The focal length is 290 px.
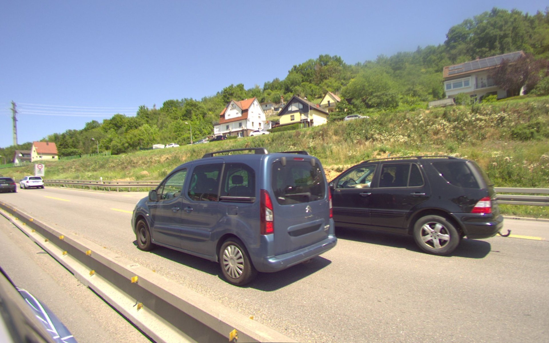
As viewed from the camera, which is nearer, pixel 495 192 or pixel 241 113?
pixel 495 192

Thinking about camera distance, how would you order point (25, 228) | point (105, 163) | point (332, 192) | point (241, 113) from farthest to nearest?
point (241, 113), point (105, 163), point (25, 228), point (332, 192)

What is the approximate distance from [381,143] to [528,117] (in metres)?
13.9

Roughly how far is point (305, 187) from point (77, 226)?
8250mm

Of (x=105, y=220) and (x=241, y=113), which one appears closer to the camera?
(x=105, y=220)

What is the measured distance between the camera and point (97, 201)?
54.8 ft

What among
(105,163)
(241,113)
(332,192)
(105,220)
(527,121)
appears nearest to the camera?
(332,192)

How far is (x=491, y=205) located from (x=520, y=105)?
3319cm

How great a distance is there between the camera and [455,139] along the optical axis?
88.8 feet

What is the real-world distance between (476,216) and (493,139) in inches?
1054

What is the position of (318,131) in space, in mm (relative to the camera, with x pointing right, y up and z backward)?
(6182, 4834, -36724)

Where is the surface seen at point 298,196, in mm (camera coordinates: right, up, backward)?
(306, -271, -3087)

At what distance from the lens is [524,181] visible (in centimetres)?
440

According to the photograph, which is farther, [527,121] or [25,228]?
[527,121]

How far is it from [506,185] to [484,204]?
411mm

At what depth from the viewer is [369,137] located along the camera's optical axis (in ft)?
103

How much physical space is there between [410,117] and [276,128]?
116 ft

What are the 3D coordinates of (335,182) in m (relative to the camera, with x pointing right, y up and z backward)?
(0.64, -0.12, -2.81)

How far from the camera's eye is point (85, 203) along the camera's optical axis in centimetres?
1588

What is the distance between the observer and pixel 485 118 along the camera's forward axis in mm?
27306

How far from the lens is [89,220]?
9.50 m

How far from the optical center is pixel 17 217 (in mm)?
8797

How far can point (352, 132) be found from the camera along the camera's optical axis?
33.6 metres
